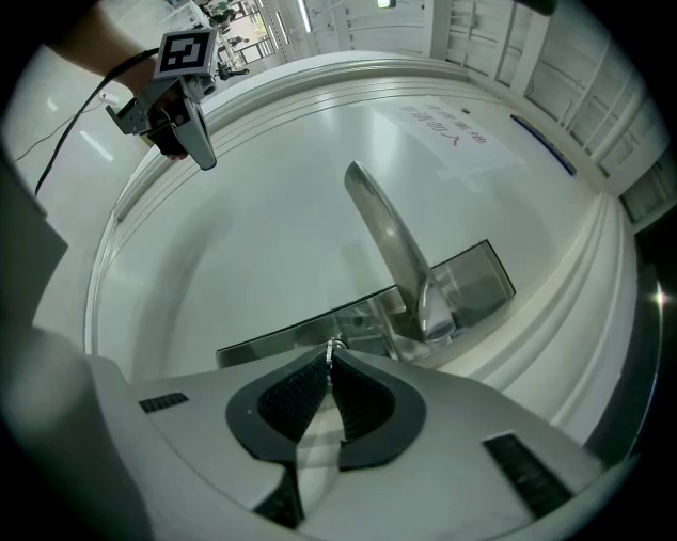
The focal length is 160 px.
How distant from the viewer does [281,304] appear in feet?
0.518

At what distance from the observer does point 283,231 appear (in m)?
0.186

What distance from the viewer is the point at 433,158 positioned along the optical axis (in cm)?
19.8

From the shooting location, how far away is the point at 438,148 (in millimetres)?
205

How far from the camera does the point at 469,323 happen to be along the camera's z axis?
123 millimetres

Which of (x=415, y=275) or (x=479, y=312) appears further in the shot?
(x=479, y=312)

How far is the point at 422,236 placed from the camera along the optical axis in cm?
16.2

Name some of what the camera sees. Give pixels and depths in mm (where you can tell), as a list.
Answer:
- key (333, 345)
- lock plate (268, 345): 141 mm
- lever handle (384, 226): 95 mm

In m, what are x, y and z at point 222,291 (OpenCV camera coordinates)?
(-0.142, 0.027, 0.172)

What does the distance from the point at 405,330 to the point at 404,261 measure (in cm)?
7.2

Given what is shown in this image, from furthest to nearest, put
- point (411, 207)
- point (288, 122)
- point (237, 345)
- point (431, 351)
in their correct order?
point (288, 122) > point (411, 207) > point (237, 345) > point (431, 351)

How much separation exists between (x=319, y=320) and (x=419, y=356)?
9.3 cm

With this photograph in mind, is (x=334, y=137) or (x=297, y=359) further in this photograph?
(x=334, y=137)

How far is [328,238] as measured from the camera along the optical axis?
0.175 m

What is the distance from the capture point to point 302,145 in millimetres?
244

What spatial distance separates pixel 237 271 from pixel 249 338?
82 mm

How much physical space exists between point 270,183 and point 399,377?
276mm

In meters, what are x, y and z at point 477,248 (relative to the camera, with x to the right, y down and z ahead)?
(0.150, -0.024, 0.142)
